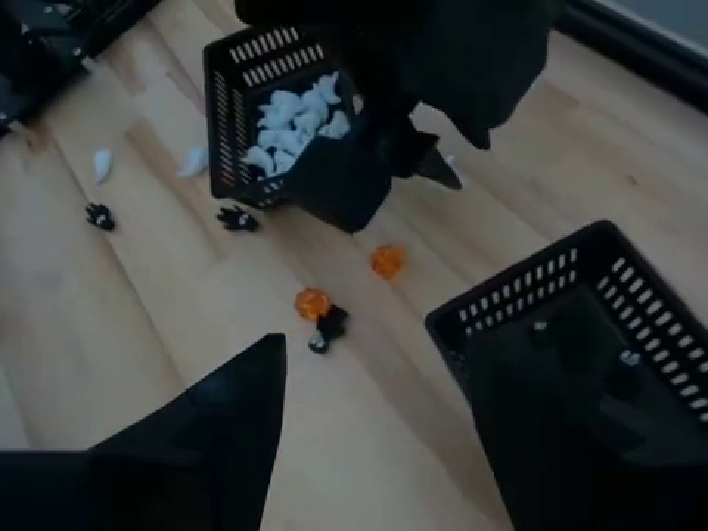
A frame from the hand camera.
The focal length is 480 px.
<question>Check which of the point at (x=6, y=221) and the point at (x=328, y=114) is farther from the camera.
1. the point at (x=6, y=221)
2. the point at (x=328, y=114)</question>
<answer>1</answer>
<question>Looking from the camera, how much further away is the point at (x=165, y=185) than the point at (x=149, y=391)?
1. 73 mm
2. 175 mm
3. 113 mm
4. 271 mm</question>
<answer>1</answer>
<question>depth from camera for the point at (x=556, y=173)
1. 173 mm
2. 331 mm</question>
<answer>2</answer>
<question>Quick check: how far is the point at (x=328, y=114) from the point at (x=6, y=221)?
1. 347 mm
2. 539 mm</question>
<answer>1</answer>
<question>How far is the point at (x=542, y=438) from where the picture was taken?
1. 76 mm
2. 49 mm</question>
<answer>1</answer>
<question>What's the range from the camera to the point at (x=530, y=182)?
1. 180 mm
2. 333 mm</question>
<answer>2</answer>
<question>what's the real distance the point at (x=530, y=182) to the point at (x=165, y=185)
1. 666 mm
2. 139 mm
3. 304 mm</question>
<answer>3</answer>
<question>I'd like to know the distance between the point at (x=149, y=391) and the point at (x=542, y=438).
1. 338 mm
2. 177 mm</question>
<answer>1</answer>
